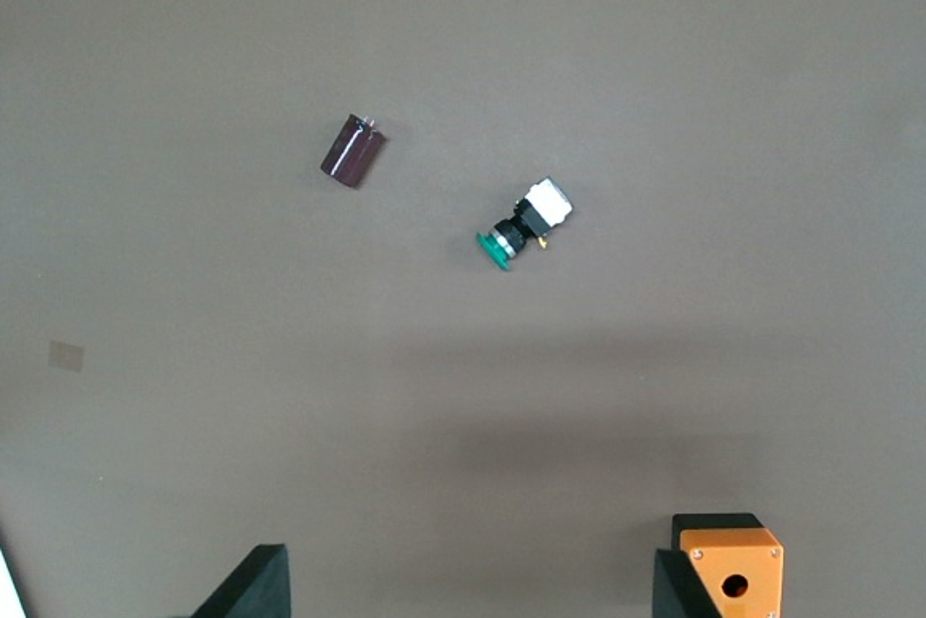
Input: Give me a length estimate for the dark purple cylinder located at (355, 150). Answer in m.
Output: 0.054 m
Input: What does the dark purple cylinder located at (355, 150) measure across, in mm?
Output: 33 mm
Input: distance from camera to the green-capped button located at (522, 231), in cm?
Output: 50.6 cm
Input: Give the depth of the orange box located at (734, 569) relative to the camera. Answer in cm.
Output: 50.7 cm
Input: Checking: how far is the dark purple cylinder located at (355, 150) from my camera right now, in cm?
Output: 49.4 cm
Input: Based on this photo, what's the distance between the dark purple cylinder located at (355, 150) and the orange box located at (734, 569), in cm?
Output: 45.8 cm
